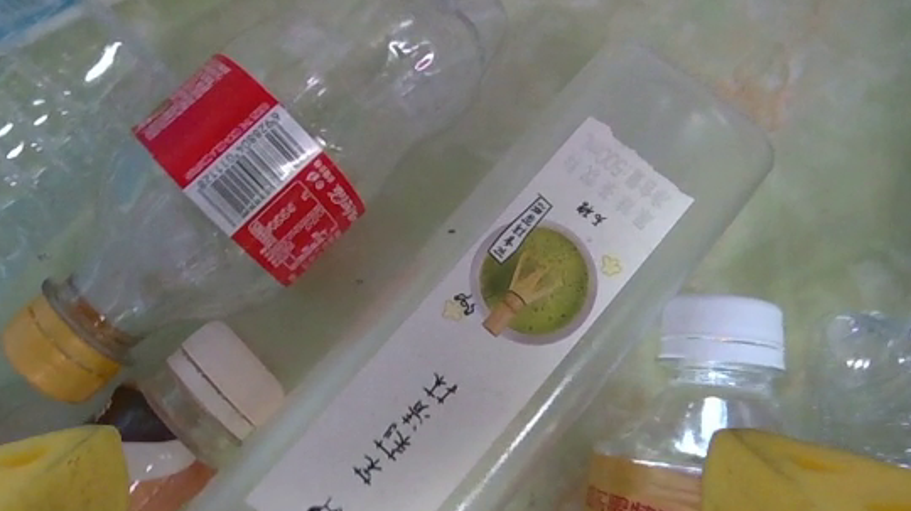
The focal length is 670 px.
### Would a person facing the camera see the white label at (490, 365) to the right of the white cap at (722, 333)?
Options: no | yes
yes

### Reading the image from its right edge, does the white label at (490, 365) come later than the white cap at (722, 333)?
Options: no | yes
yes

